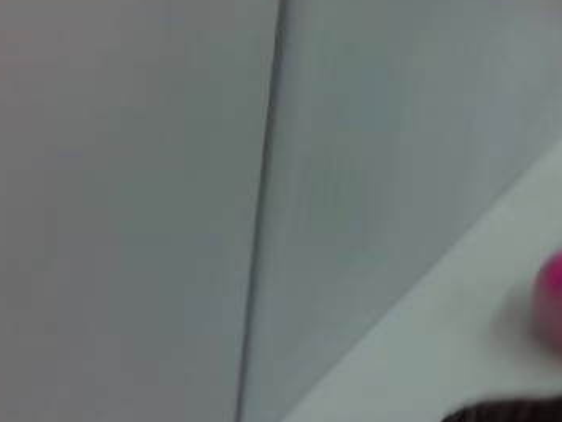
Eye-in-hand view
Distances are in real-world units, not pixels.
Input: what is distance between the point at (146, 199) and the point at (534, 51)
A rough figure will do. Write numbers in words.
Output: thirty-five centimetres
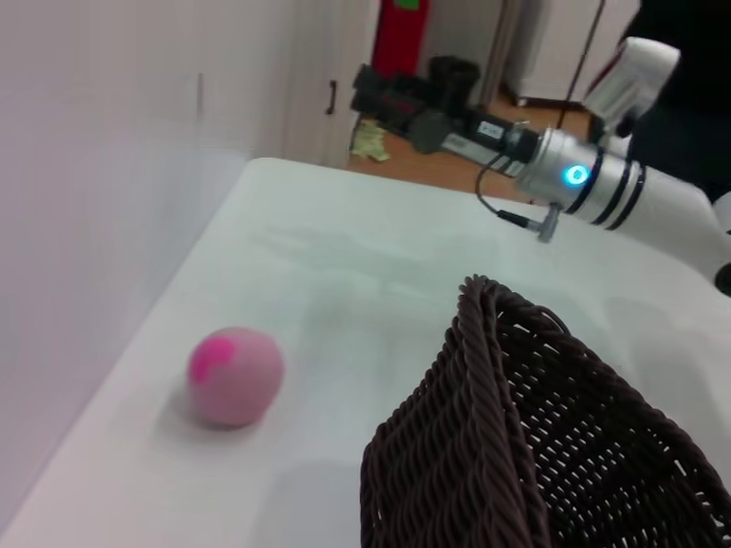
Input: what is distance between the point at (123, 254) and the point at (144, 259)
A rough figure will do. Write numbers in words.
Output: four centimetres
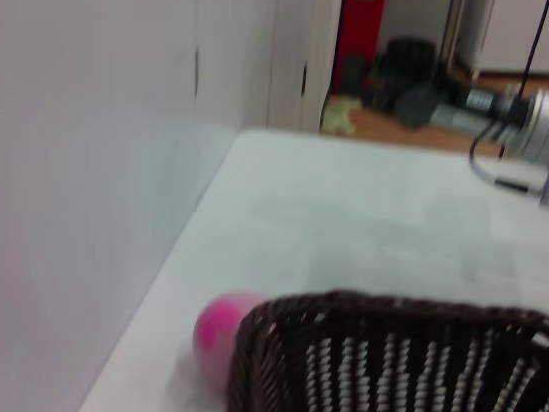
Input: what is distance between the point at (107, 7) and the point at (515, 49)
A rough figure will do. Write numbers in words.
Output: two hundred sixty-one centimetres
